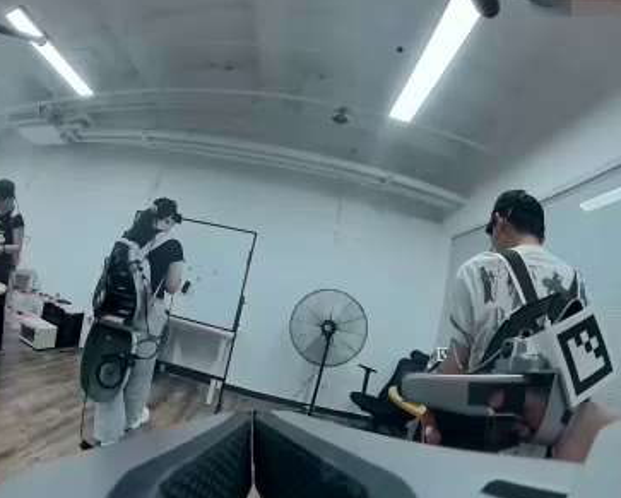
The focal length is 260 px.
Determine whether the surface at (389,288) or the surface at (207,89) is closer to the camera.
the surface at (207,89)
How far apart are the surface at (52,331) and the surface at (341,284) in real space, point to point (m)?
3.40 m
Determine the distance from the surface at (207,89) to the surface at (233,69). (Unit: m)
0.88 m
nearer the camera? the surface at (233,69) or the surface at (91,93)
the surface at (91,93)
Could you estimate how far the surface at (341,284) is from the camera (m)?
3.03 m
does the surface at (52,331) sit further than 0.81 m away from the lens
yes
